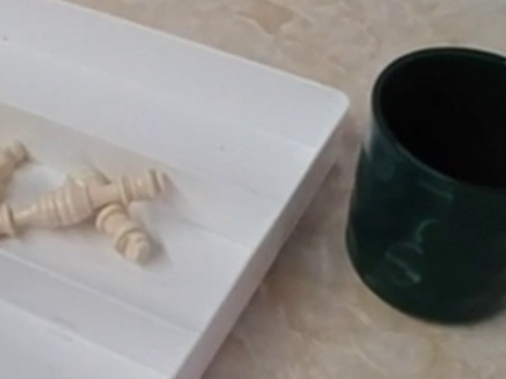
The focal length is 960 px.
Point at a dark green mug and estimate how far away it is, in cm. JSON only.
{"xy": [475, 151], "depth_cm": 41.1}
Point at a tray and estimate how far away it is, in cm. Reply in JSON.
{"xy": [47, 344], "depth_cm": 38.9}
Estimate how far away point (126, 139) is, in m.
0.471
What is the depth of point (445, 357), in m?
0.389
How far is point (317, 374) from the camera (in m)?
0.384
